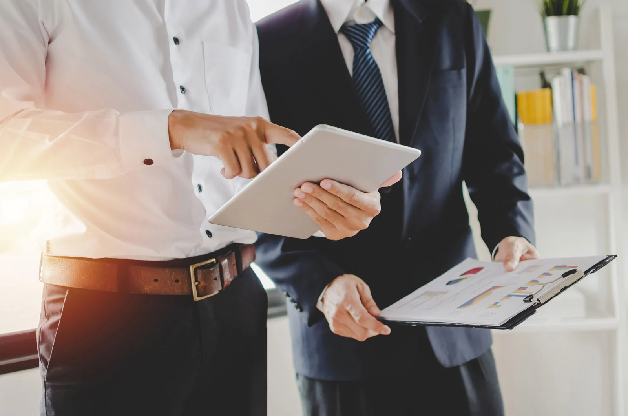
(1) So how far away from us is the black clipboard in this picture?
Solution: 0.766 metres, roughly.
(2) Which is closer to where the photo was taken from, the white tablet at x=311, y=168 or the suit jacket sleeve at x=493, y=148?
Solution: The white tablet, I think.
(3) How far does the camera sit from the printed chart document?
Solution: I'd say 0.895 metres.
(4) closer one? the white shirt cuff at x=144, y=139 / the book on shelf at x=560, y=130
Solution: Looks like the white shirt cuff.
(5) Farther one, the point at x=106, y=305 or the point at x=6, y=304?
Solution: The point at x=6, y=304, by depth.
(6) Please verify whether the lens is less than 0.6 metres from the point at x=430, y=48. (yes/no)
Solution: no
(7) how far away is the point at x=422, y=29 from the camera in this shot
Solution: I'd estimate 1.207 metres.
